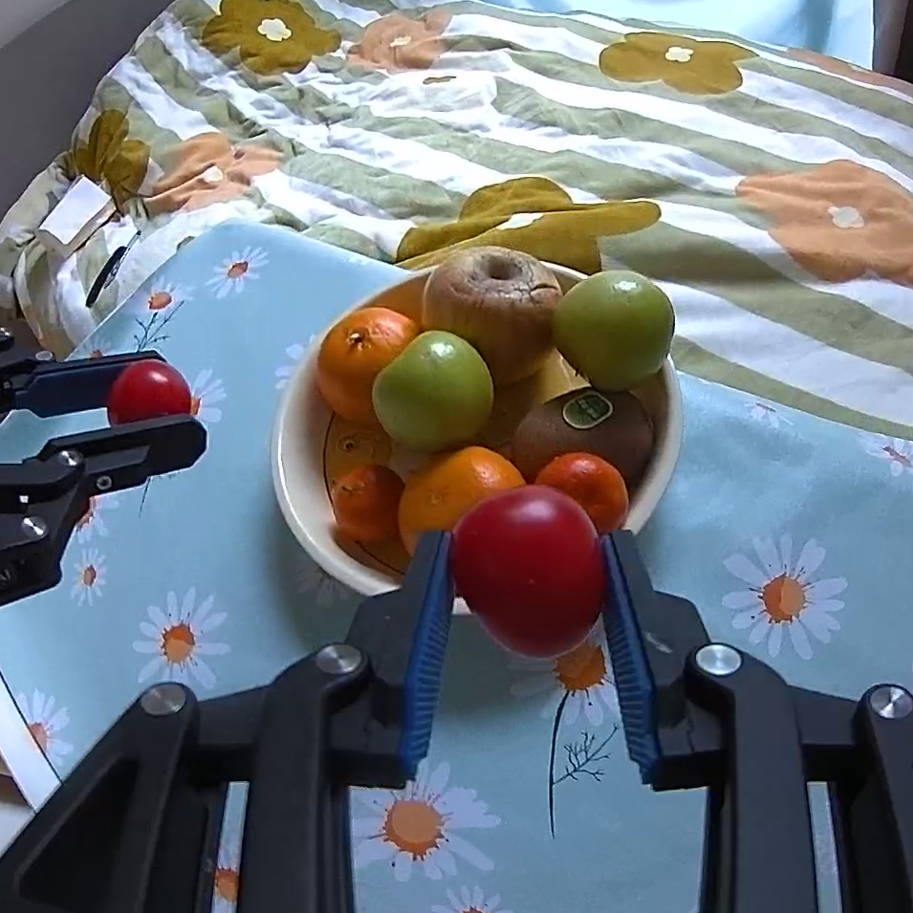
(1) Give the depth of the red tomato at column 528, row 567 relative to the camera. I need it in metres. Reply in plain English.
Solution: The distance between the lens and the red tomato at column 528, row 567 is 0.107 m.
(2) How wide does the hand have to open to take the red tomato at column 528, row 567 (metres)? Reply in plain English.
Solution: For the red tomato at column 528, row 567, the width is 0.029 m.
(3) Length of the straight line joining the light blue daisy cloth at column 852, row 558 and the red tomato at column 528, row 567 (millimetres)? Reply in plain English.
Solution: The estimated distance from the red tomato at column 528, row 567 to the light blue daisy cloth at column 852, row 558 is 215 mm.
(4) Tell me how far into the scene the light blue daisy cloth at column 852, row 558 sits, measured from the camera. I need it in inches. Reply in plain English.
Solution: Relative to the camera, the light blue daisy cloth at column 852, row 558 sits at a depth of 9.7 in.
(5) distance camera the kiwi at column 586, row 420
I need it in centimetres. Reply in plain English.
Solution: Seen from the camera, the kiwi at column 586, row 420 lies at a depth of 25.4 cm.
